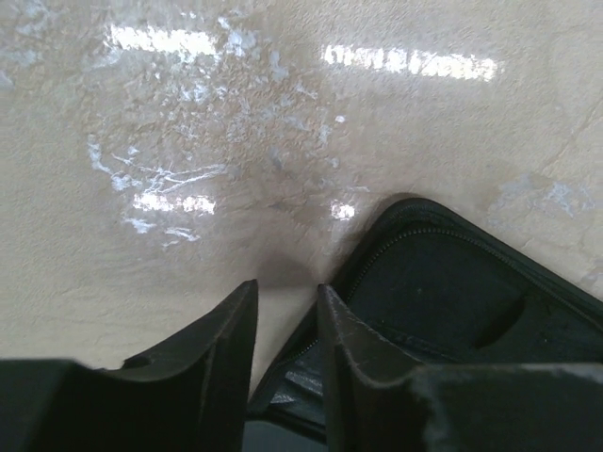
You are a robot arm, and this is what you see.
viewer distance to the spot at pixel (239, 234): 148 mm
real distance the spot at pixel (288, 361) to the spot at pixel (136, 389): 137 mm
distance from the spot at pixel (239, 234) to the spot at pixel (245, 60): 64 mm
larger camera distance the spot at pixel (136, 389) or the spot at pixel (288, 361): The spot at pixel (288, 361)
the spot at pixel (245, 60) range from camera: 123 mm
the spot at pixel (8, 347) camera range: 162 mm
the spot at pixel (215, 39) range from camera: 120 mm
